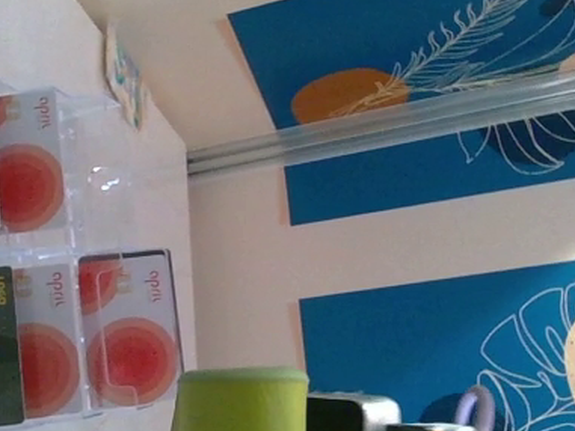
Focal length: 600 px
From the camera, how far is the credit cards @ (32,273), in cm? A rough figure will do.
33 centimetres
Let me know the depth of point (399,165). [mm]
881 millimetres
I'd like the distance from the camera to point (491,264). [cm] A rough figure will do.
81 centimetres
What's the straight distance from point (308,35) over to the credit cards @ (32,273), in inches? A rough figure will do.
19 inches
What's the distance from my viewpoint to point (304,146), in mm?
902 millimetres
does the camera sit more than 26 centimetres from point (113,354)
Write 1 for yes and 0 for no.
1
